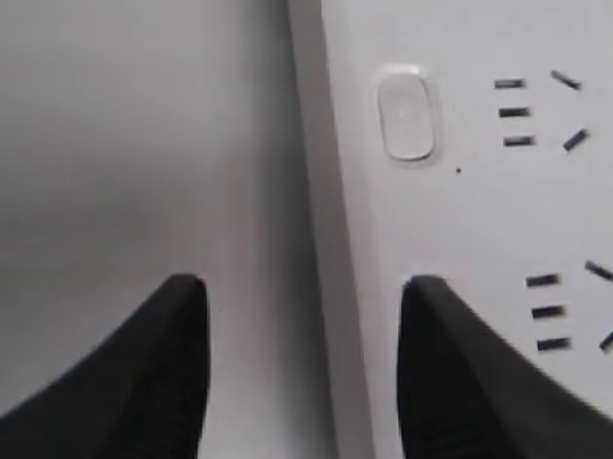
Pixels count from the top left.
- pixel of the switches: (405, 115)
